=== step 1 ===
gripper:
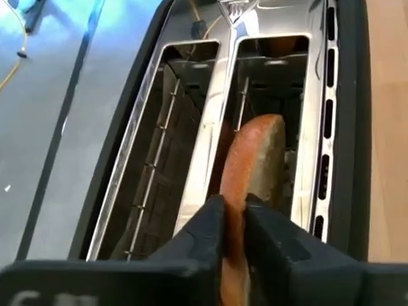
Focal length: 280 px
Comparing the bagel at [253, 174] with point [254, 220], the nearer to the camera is point [254, 220].
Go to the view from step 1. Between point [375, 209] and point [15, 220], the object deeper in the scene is point [15, 220].
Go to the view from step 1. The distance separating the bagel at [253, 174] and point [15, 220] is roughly 181.8 cm.
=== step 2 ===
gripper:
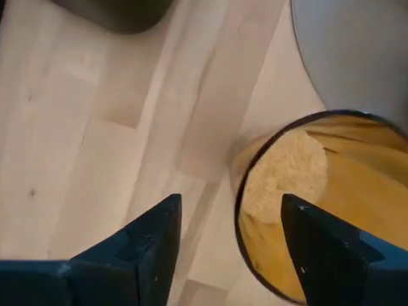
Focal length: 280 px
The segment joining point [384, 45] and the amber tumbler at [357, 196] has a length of 15.6 cm.
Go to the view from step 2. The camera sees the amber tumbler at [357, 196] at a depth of 28.7 cm.
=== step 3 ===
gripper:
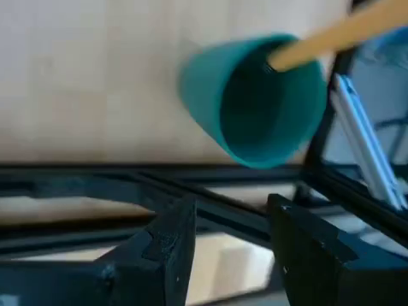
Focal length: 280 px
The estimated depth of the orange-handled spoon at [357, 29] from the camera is 13.7 cm.
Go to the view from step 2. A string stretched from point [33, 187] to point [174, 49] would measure 20.0 cm.
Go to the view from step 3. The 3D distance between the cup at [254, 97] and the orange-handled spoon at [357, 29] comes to 10.8 cm.
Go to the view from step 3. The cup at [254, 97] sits 23.9 cm from the camera.
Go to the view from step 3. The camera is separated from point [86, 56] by 21.4 cm.
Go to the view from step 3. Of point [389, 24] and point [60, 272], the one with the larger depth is point [389, 24].
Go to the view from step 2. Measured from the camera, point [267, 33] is 27.2 cm away.
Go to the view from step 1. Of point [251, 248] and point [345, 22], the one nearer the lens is point [251, 248].
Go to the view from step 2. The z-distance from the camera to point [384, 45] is 27.5 cm.
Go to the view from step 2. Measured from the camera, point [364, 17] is 27.1 cm away.
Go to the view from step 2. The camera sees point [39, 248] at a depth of 29.0 cm.
